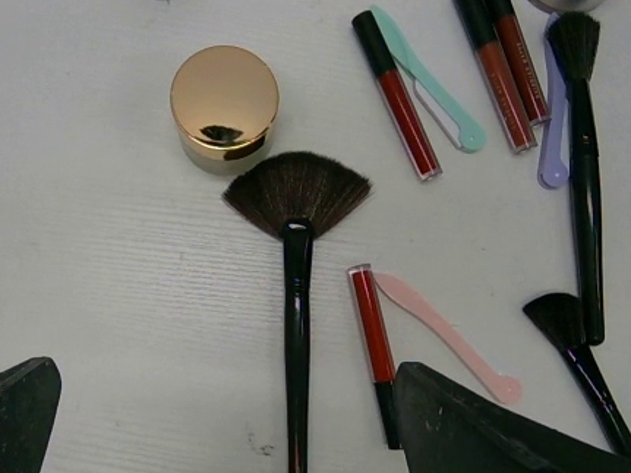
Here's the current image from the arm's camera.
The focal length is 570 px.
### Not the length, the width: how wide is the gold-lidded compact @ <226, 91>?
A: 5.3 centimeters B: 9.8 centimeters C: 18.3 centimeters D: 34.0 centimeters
A

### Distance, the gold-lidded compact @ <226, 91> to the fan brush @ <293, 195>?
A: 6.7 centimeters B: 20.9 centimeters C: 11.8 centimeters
A

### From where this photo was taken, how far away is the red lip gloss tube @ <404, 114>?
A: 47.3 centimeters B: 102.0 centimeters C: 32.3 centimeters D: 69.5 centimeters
C

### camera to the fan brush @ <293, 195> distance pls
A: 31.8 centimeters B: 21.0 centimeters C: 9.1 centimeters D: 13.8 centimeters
A

